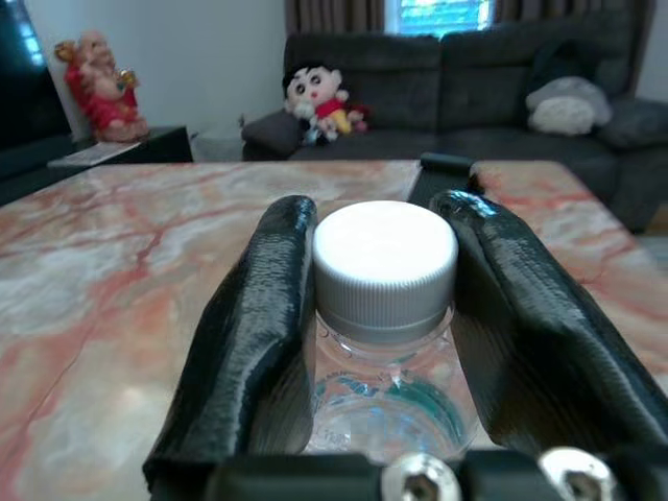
depth at the spot at pixel 564,196 (cm)	55.4
depth at the spot at pixel 164,324 (cm)	36.5
depth at the spot at pixel 120,363 (cm)	32.5
depth at the spot at pixel 543,266 (cm)	6.4
depth at the spot at pixel 144,236 (cm)	53.4
depth at the spot at pixel 53,237 (cm)	55.6
